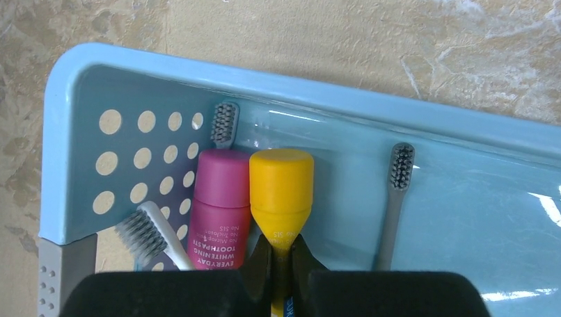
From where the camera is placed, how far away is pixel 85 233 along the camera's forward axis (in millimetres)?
104

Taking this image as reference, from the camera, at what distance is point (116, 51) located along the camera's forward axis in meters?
0.08

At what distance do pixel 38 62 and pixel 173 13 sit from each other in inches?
4.32

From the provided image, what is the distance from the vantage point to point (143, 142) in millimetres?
116

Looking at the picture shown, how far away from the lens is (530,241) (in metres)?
0.13

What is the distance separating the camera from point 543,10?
117 millimetres

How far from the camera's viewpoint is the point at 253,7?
0.15m

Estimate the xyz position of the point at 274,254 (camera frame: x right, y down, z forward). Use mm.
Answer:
(-2, 38, 118)

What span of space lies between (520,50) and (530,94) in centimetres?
1.9

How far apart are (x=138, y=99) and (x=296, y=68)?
76 mm

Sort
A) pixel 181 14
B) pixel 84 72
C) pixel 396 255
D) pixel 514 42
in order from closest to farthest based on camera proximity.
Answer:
pixel 84 72 < pixel 514 42 < pixel 396 255 < pixel 181 14

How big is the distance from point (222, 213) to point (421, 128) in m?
0.10

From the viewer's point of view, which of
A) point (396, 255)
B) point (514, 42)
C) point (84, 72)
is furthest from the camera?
point (396, 255)

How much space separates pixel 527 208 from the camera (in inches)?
4.91

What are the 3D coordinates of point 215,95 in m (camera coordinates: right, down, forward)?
(-0.031, -0.030, 0.147)

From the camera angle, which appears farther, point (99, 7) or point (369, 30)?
point (99, 7)

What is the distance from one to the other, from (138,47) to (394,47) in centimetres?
14.1

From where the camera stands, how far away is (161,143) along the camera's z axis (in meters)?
0.12

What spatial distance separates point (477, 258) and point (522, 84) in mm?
78

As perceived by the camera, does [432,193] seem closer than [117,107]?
No

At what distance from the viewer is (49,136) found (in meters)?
0.09

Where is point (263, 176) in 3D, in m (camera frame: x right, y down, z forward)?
(-0.007, 0.008, 0.123)

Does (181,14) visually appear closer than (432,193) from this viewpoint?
No
